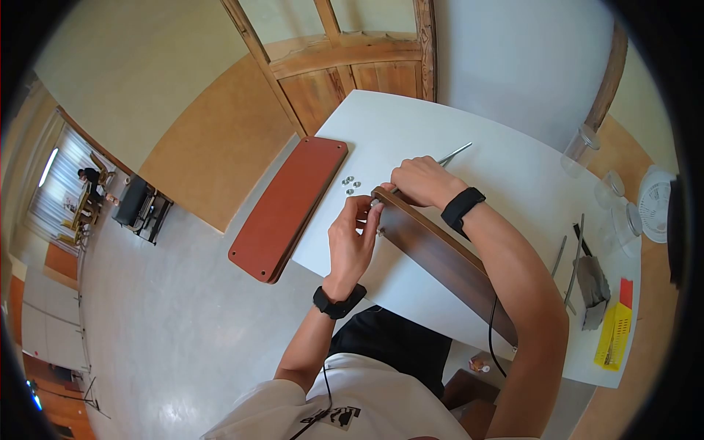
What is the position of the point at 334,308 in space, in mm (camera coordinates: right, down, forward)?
(-8, 121, 342)

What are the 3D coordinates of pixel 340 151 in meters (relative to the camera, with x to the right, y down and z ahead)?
(0.001, -0.203, 0.549)

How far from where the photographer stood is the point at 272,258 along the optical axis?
47.0 centimetres

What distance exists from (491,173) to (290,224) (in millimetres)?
501

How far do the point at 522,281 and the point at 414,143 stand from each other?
453 millimetres

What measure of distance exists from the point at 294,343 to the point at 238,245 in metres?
0.275

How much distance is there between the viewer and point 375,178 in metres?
0.517

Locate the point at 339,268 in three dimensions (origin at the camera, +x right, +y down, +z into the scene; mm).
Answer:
(-1, 56, 337)

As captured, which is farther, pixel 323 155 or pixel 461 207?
pixel 323 155

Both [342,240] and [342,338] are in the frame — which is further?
[342,338]

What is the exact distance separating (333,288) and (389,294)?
12.9 cm

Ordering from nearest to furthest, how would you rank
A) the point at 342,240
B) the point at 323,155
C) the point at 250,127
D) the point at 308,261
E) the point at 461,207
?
the point at 461,207 → the point at 342,240 → the point at 308,261 → the point at 323,155 → the point at 250,127

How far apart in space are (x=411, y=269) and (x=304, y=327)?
0.225 meters

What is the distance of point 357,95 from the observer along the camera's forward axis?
0.652 metres

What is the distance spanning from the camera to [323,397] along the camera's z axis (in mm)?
319

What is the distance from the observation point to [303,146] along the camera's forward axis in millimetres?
581

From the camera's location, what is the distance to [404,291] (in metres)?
0.401

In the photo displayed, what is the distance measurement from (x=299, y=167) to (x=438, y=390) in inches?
27.28

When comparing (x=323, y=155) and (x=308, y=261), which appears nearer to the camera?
(x=308, y=261)

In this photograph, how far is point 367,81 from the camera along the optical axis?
90.8 cm

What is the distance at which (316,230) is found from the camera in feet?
1.619

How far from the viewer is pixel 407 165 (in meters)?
0.340

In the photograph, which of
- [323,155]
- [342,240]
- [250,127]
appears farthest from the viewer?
[250,127]
